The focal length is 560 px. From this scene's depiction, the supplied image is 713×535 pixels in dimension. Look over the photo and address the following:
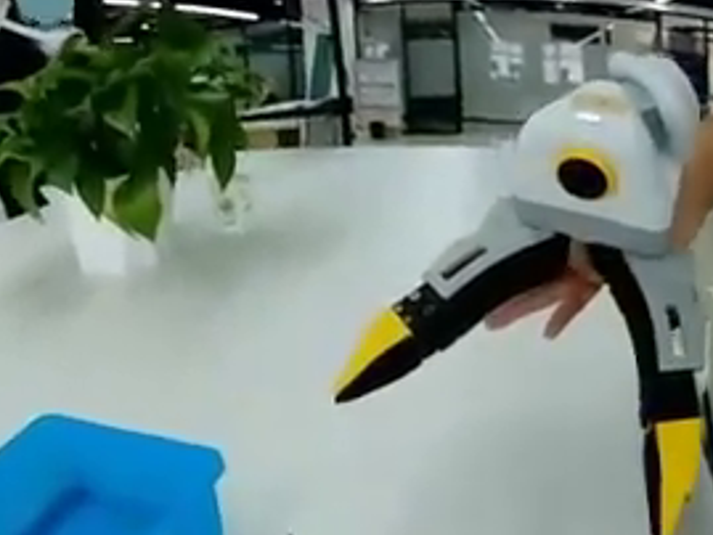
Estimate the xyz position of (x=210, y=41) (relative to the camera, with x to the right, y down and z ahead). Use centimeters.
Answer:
(-16.4, -27.0, 60.7)

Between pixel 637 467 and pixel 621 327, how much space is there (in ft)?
0.679

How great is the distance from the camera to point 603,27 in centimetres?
523.3

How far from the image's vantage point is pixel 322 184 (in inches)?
46.30

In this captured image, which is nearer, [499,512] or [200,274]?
[499,512]

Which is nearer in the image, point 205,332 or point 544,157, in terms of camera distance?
point 544,157

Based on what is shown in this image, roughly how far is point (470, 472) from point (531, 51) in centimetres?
598.6

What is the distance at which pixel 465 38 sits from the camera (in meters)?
5.546

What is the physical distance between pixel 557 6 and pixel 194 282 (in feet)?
19.458

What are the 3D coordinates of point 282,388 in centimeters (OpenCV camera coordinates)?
(-5.4, 8.8, 40.0)

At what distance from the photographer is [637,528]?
0.248 m

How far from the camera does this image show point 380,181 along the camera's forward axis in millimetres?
1184

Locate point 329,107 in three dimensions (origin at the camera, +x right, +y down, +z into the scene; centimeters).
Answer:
(-8.7, -58.7, 199.1)

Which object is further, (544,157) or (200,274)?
(200,274)

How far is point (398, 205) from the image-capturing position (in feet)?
3.118

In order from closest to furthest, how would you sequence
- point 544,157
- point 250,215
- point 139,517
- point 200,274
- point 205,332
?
point 544,157 → point 139,517 → point 205,332 → point 200,274 → point 250,215

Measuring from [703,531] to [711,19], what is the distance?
668.6 centimetres

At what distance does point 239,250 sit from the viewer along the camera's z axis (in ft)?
2.403

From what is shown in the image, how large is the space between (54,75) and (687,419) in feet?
2.155

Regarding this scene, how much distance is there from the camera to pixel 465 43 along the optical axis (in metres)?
5.566

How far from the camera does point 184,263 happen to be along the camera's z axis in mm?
693

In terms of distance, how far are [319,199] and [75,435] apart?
2.593 feet

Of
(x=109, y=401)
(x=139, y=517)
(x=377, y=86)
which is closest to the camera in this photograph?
(x=139, y=517)
